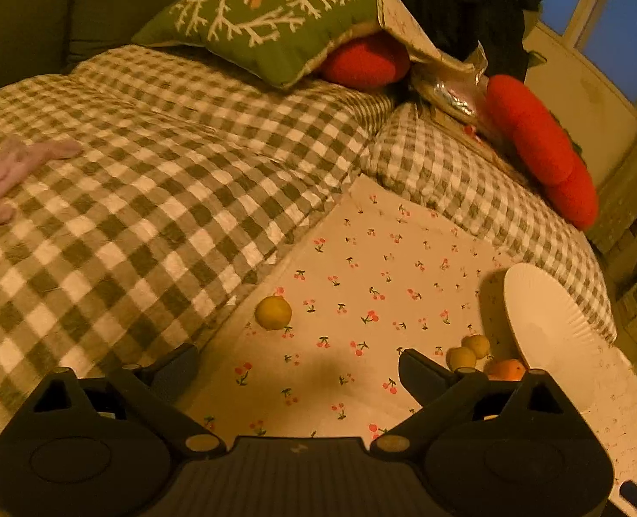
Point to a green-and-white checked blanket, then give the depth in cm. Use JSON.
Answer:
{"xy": [134, 186], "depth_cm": 20.5}

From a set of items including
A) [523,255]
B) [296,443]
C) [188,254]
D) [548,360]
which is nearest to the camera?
[296,443]

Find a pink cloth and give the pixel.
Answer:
[0, 181]

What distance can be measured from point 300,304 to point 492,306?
0.786ft

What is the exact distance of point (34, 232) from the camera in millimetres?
148

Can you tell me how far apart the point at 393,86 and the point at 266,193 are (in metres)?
0.533

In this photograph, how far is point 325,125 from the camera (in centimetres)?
35.9

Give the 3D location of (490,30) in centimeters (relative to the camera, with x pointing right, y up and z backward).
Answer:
(59.3, 77.5, -77.1)

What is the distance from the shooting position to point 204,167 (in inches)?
9.84

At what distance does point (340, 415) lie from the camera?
0.214 meters

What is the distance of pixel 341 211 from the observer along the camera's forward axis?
0.361 meters

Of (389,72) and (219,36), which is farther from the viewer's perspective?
(389,72)

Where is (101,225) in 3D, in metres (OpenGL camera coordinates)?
(-0.139, 0.023, -0.174)

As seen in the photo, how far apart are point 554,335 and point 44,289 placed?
1.727 ft

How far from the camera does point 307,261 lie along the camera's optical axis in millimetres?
301

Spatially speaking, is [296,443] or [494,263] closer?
[296,443]

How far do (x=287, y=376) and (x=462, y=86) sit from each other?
626 mm

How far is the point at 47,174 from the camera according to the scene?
0.181 metres

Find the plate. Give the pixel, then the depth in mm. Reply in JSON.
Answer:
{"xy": [551, 333], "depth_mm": 343}

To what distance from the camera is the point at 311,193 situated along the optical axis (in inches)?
11.93
